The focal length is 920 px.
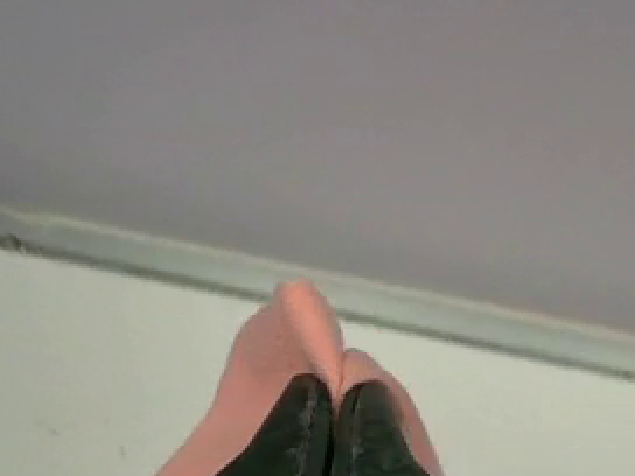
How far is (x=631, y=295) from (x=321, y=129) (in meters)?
0.258

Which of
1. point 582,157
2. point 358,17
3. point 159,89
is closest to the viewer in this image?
point 358,17

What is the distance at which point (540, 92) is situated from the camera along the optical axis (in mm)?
515

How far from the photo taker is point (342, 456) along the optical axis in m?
0.105

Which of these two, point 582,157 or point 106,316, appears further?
point 106,316

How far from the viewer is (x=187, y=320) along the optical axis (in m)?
0.699

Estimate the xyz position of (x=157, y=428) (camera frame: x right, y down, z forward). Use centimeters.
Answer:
(-11.2, 13.5, 64.8)

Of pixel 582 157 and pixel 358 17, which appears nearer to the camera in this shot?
pixel 358 17

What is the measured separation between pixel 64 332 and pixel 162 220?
0.113 m

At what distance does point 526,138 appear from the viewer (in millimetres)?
550

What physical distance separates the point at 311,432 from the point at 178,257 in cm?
63.2

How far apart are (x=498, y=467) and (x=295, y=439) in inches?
21.67

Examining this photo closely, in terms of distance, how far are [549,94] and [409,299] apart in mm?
243

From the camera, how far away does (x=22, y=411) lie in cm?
65.6

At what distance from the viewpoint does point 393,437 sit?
112 mm

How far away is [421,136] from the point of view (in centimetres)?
57.1

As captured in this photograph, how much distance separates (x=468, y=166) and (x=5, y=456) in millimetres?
371

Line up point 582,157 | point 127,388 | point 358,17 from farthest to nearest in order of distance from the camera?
1. point 127,388
2. point 582,157
3. point 358,17

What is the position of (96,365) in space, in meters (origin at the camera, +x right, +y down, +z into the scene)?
(-0.161, 0.094, 0.677)

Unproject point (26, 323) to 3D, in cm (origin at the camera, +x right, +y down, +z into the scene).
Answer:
(-21.7, 6.5, 69.8)

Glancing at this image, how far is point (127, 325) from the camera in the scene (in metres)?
0.696

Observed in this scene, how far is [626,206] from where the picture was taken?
0.574 meters

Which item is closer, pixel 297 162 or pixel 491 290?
pixel 297 162
